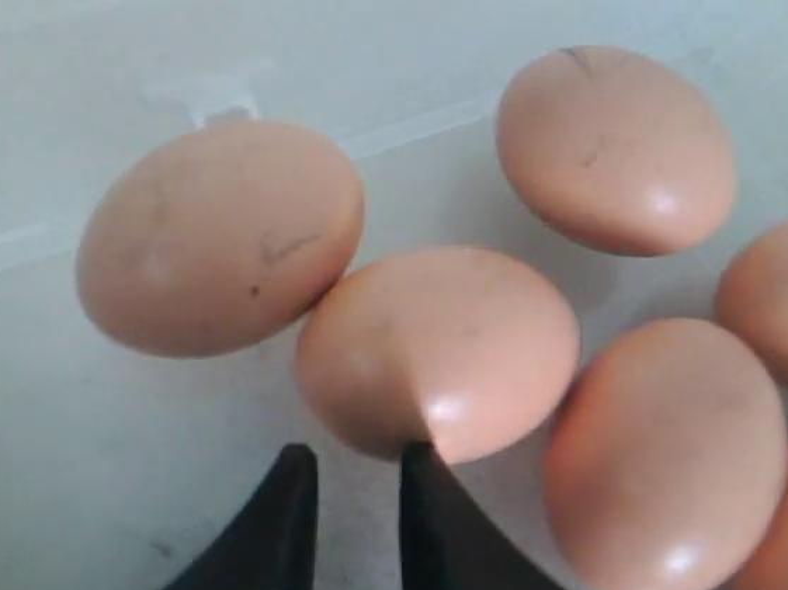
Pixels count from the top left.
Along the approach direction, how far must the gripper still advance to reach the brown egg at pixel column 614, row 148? Around 4.0 cm forward.
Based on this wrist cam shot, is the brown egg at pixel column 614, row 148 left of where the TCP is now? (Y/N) N.
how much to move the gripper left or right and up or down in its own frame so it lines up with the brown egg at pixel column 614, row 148 Move 5.0 cm right and 5.3 cm up.
